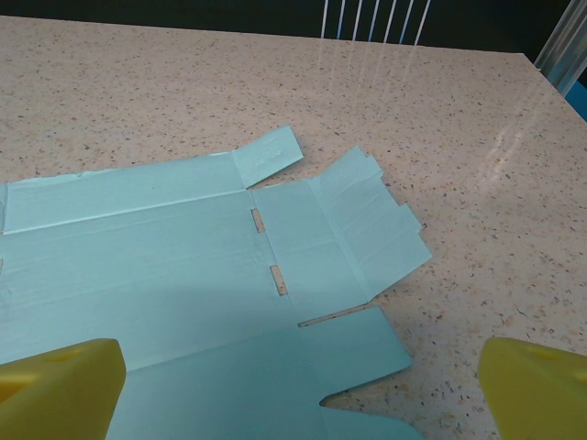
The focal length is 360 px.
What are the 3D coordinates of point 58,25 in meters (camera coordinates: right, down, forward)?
(-0.257, -0.216, 0.386)

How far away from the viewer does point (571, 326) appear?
194mm

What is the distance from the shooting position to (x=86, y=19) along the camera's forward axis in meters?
0.395

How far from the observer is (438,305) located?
0.196 metres

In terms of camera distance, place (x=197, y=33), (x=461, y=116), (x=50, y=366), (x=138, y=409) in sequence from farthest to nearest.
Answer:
(x=197, y=33) > (x=461, y=116) > (x=138, y=409) > (x=50, y=366)

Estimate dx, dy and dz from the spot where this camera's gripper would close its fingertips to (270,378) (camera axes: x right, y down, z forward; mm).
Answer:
(-13, 36, 72)

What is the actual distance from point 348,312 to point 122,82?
0.287 meters

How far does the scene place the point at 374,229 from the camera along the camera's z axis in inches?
8.19

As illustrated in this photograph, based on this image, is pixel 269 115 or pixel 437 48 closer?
pixel 269 115

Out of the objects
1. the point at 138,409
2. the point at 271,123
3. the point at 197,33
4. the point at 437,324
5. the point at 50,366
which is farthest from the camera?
the point at 197,33

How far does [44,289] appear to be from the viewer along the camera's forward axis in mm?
185

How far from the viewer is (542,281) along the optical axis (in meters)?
0.212

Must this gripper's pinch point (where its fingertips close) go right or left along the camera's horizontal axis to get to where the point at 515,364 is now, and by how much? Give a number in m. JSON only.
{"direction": "right", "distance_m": 0.048}

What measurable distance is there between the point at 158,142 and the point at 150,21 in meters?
0.215

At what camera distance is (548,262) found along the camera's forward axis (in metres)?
0.221

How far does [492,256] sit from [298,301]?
12.7 centimetres

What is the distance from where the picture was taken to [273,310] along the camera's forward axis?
18.7 centimetres

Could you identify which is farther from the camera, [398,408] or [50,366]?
[398,408]

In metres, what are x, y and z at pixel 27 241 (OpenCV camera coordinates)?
(-0.153, 0.010, 0.204)

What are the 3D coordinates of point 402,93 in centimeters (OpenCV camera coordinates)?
(10.3, -12.6, 34.4)

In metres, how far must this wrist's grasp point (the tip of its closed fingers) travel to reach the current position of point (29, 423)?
0.057

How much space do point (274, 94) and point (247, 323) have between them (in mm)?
221

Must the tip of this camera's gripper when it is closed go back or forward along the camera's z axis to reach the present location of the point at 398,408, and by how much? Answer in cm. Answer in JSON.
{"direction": "forward", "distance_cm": 6.8}

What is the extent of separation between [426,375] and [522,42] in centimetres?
42.6

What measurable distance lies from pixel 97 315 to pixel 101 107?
0.636 ft

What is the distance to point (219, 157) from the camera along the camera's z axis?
26.0cm

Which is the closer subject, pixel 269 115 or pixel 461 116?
pixel 269 115
